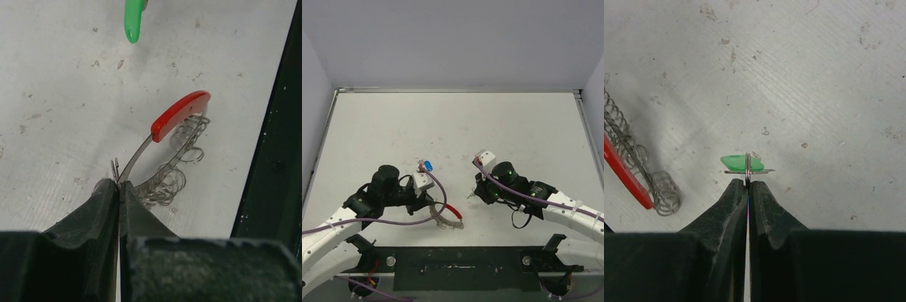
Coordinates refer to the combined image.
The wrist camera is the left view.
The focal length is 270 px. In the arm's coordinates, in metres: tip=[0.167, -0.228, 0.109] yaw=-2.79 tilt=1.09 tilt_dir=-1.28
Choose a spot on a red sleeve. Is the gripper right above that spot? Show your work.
Red sleeve: at (180, 112)
Where the gripper would land: (110, 195)
Offset right in the picture ≈ 0.038 m
Offset up in the picture ≈ 0.045 m
Picture right, in the arm's axes = (cos(yaw), sin(yaw)) = (cos(-2.79), sin(-2.79)) = (-0.939, -0.344)
Picture up, in the arm's axes = (-sin(yaw), cos(yaw)) = (0.344, -0.939)
Move = offset right × picture right + offset up × picture up = 0.038 × (-0.939, -0.344) + 0.045 × (0.344, -0.939) = (-0.020, -0.055) m
Target = tip + move = (0.167, -0.228) + (-0.020, -0.055) = (0.147, -0.283) m
Distance to move = √((-0.020)² + (-0.055)²) = 0.059 m
Lined up (within 0.02 m)? 0.059 ≥ 0.02, so no
